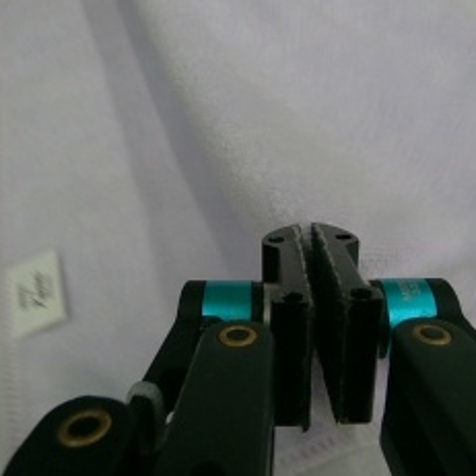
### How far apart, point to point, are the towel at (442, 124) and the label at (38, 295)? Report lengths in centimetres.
Around 17.2 centimetres, point to point.

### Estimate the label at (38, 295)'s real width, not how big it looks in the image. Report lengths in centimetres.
roughly 2.0 centimetres

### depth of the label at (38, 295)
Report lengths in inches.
Roughly 6.4 inches.

